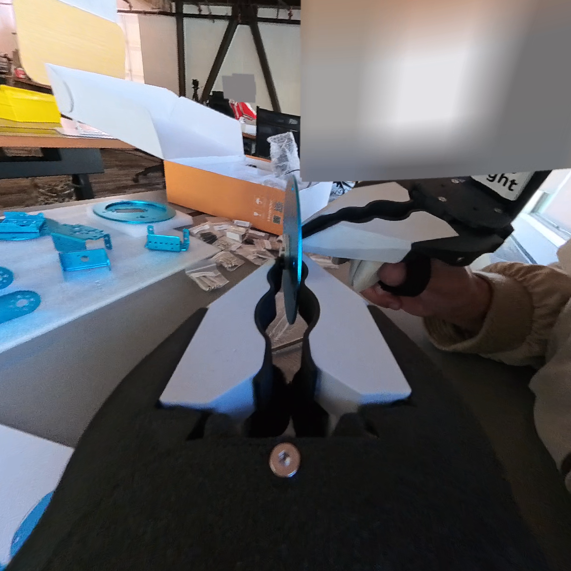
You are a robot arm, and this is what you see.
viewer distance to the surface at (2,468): 6.0 inches.
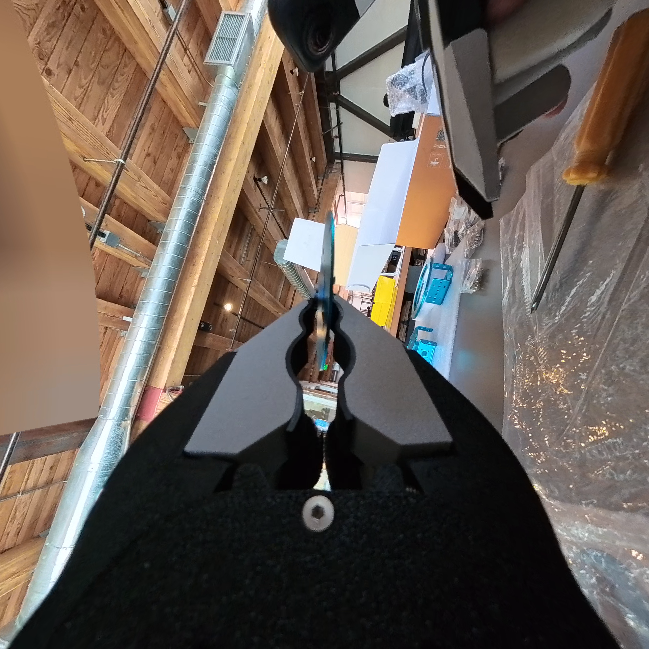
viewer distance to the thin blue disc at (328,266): 4.3 inches.
